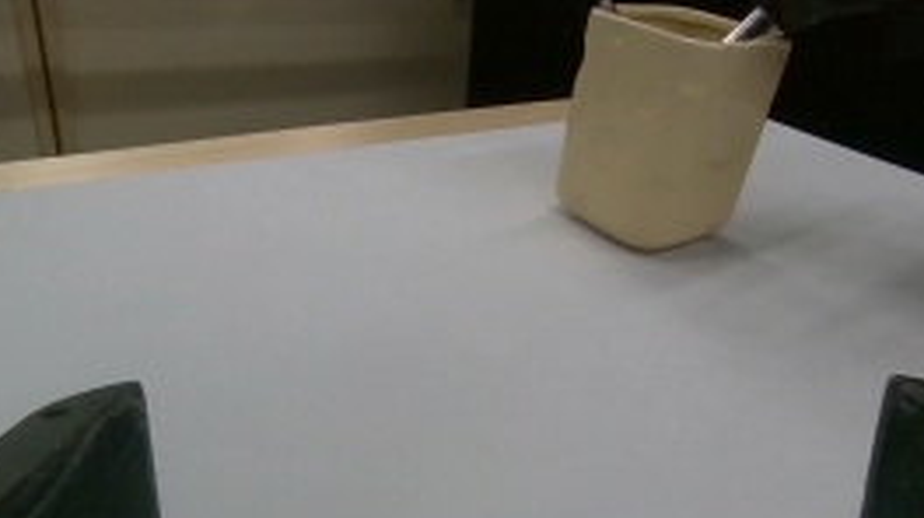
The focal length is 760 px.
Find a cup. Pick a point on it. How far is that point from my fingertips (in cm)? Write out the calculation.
Where the fingertips would meet: pixel (499, 412), depth ≈ 11.4 cm
Cup: pixel (673, 89), depth ≈ 35.7 cm
Forward = object depth − fingertip depth = 35.7 − 11.4 = 24.3 cm
Right of the fingertips ≈ 10.3 cm
Down from the fingertips ≈ -13.6 cm
Distance = √(forward² + right² + down²) = √(24.3² + 10.3² + (-13.6)²) = 29.7 cm
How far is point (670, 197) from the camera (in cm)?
38.3
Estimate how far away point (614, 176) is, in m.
0.393
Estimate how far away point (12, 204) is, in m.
0.370
